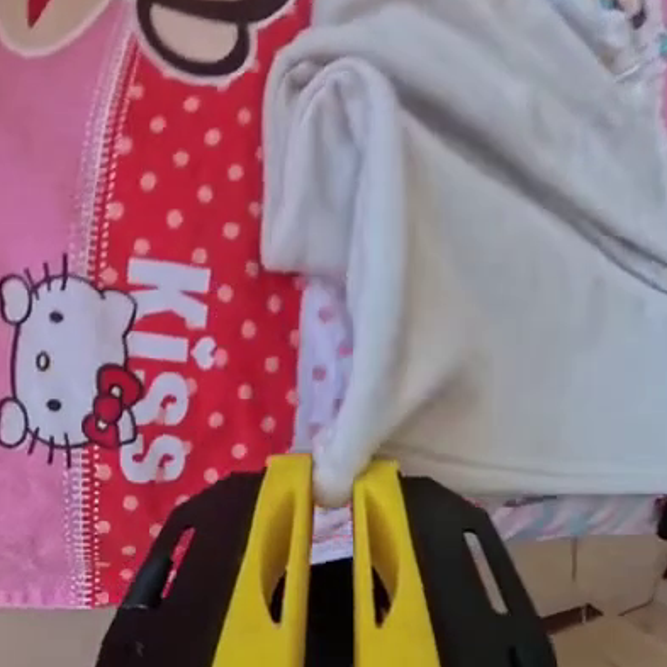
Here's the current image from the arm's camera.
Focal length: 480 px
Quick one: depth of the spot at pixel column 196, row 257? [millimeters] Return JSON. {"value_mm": 190}
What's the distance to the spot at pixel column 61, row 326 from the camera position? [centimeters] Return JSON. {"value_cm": 16.7}
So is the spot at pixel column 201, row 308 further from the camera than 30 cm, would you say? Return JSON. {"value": false}
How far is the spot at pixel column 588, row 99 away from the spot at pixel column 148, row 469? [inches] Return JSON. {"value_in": 14.1}
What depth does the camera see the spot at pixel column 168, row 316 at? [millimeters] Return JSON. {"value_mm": 187}
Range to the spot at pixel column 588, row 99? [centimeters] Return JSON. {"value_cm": 29.8}
